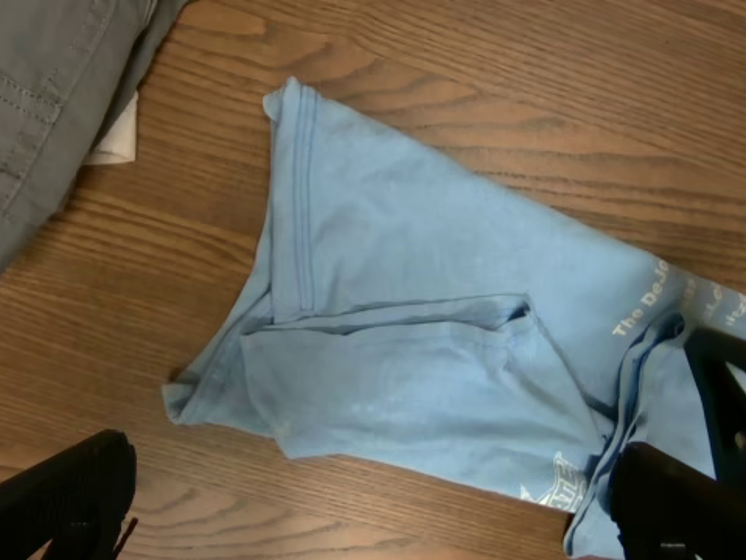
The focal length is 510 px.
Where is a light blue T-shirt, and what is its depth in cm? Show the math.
Pixel: (448, 341)
Endpoints: (454, 481), (576, 221)
Span in pixels = √((576 - 454)² + (481 - 221)²) = 287 px
Physical span ≈ 17.8 cm
Distance = focal length · physical span / span in pixels = 510 · 17.8 / 287 = 31.6 cm
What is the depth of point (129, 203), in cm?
29.3
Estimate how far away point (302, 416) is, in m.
0.30
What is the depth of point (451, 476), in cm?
31.8
